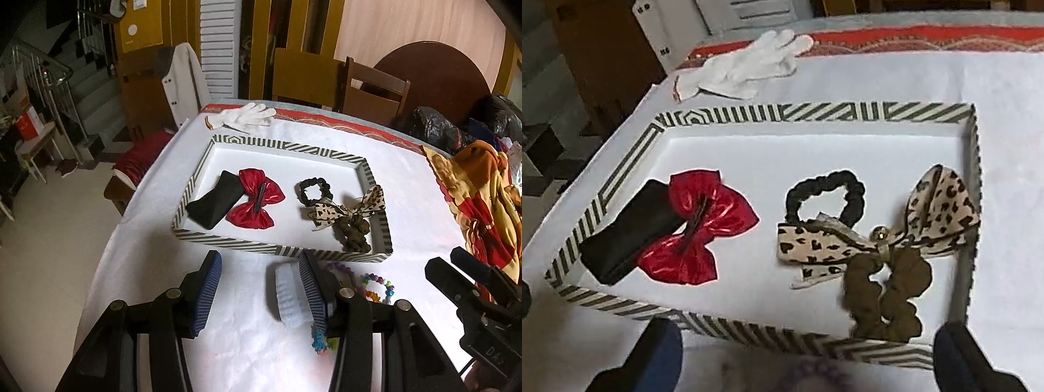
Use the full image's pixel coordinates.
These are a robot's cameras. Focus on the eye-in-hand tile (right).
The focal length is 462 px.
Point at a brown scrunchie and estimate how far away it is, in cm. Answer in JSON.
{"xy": [889, 296], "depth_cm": 28.1}
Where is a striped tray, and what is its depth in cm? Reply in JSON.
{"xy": [810, 112], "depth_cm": 43.0}
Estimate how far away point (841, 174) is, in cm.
38.0
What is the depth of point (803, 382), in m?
0.28
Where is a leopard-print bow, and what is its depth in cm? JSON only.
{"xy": [881, 237], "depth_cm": 32.3}
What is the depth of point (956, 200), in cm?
28.2
